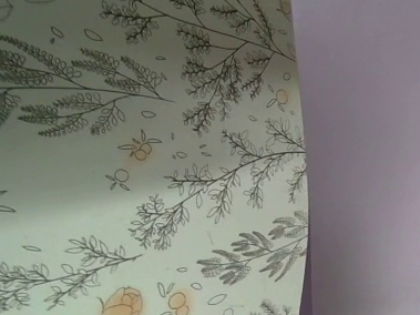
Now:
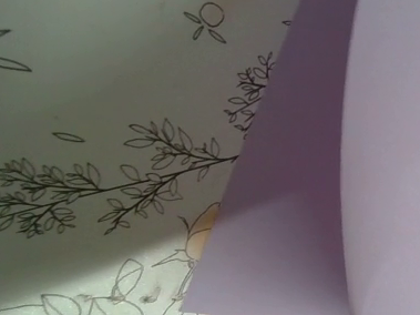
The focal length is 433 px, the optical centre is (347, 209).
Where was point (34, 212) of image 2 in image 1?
[4, 296]
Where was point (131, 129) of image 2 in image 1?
[70, 242]
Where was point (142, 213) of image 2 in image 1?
[73, 295]
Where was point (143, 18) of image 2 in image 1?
[81, 180]
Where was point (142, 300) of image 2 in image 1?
out of view
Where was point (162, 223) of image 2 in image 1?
[85, 302]
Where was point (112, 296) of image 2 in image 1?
out of view
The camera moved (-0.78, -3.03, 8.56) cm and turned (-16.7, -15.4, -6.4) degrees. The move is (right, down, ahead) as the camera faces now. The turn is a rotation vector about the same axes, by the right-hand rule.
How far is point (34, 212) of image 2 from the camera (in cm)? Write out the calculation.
In image 1: (4, 296)
Lens distortion: too large to triangulate
Depth by eye ~ 9.5 cm
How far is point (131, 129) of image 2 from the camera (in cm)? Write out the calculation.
In image 1: (70, 242)
Lens distortion: small
Corrected for the turn = (70, 242) rotated by (16.7, 15.4, 6.4) degrees = (213, 95)
Disparity in x = 213 - 131 = 82 px
Pixels from centre = 213 - 347 = -134 px
Depth = (focal length * move right - pixels from centre * move ahead) / disparity = (433 * (-0.78) - (-134) * 8.56) / 82 = (-337.74 - (-1147.04)) / 82 = 809.3 / 82 = 9.9 cm
